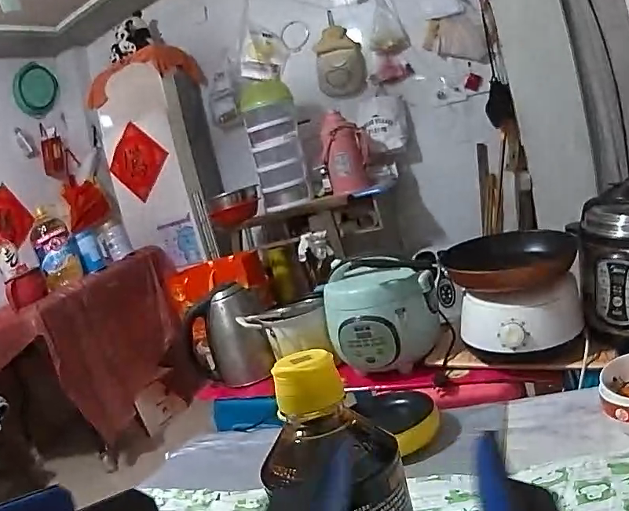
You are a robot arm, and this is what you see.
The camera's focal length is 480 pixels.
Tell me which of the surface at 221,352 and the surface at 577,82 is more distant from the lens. the surface at 577,82
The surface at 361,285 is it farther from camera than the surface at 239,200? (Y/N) N
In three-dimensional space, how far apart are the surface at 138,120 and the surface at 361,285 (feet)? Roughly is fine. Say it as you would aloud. seven feet
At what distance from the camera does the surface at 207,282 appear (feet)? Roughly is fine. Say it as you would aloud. seven feet
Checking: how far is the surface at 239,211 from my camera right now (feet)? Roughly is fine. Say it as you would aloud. seven feet
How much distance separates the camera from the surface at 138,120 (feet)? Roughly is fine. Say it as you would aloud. eight feet
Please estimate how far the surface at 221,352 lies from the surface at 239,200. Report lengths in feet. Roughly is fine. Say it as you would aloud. four feet
